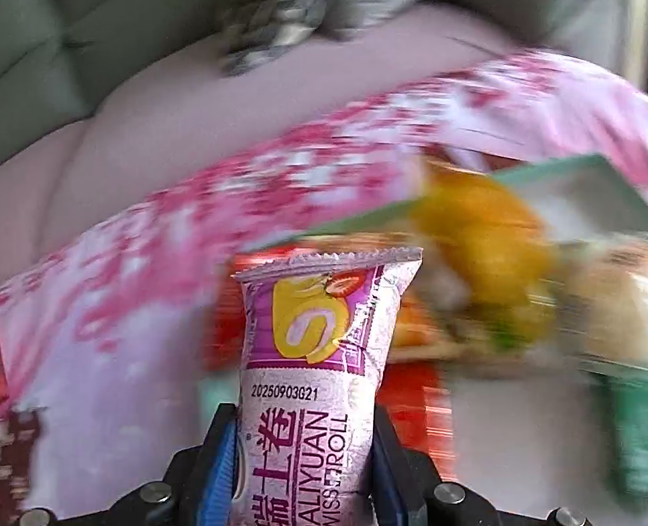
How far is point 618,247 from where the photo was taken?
161 millimetres

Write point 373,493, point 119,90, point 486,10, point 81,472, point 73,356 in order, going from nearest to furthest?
point 373,493, point 81,472, point 73,356, point 486,10, point 119,90

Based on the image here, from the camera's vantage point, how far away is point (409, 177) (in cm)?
31.9

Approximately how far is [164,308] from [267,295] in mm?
212

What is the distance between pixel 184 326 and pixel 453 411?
0.19 metres

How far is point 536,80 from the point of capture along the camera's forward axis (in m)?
0.37

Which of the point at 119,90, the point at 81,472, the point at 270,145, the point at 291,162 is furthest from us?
the point at 119,90

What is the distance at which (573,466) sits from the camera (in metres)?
0.16

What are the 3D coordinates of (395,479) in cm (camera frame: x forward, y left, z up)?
(7.9, -1.6, -4.6)

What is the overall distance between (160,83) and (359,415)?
2.315ft

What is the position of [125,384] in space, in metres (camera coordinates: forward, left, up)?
(0.262, 0.142, -0.085)

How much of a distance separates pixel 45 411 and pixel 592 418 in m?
0.38

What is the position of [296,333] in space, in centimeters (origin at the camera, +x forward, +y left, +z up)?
(10.9, 0.7, -1.9)

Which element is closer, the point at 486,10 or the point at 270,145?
the point at 270,145

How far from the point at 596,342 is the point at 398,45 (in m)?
0.45

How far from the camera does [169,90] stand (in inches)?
22.84

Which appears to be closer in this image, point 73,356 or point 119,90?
point 73,356

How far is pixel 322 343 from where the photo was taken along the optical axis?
0.11m

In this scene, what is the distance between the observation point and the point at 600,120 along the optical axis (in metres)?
0.31

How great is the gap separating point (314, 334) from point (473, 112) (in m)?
0.33

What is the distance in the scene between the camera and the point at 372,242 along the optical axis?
23.4 cm

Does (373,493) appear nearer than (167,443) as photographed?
Yes

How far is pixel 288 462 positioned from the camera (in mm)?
91
